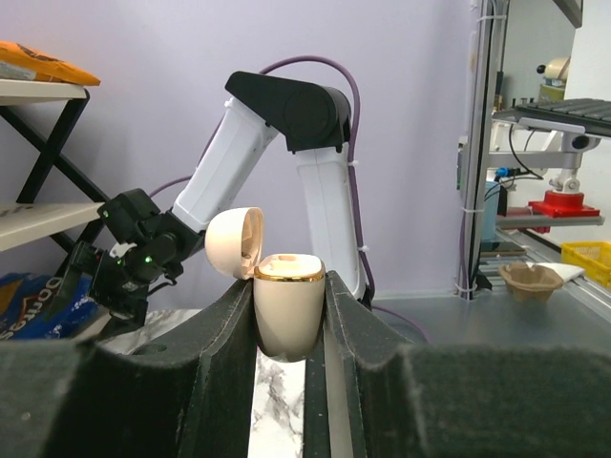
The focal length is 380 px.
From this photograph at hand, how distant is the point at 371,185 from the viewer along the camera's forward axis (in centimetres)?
74.1

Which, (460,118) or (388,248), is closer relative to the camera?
(460,118)

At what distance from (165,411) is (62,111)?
2.727 ft

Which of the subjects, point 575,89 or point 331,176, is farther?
point 575,89

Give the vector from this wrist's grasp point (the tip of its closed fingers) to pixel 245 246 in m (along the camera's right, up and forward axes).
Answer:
(-0.015, 0.014, -0.023)

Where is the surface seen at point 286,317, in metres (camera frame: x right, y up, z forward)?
(-0.005, -0.022, 0.097)

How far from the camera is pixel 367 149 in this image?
28.34 inches

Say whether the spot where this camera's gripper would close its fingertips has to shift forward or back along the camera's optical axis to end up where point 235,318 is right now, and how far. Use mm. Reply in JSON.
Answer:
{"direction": "back", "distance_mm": 55}

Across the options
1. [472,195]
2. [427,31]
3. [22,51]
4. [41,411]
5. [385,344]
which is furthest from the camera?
[472,195]

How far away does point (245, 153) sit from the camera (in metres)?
0.44

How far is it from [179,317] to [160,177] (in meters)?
0.28

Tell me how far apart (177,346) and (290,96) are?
0.35m

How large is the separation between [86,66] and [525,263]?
0.96 metres

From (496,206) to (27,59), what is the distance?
1.10 m

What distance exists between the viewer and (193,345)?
78mm

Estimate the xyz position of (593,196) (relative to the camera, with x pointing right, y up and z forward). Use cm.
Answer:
(199.7, 26.1, 258.7)

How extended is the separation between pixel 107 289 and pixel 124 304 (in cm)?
3.5

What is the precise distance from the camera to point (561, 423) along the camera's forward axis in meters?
0.03

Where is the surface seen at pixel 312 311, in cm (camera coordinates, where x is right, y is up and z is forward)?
(0.1, -2.1, 10.0)

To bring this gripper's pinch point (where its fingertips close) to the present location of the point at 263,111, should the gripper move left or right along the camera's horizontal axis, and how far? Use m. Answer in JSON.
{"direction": "left", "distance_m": 0.042}

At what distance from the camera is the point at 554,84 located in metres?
2.94

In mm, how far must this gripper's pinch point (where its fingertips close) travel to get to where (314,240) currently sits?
301

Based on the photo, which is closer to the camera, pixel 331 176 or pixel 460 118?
pixel 331 176

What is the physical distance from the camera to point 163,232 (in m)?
0.50

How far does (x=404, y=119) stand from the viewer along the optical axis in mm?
701

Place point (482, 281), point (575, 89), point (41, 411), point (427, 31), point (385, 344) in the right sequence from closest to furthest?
point (41, 411) < point (385, 344) < point (427, 31) < point (482, 281) < point (575, 89)

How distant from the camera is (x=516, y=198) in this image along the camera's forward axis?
4.419 ft
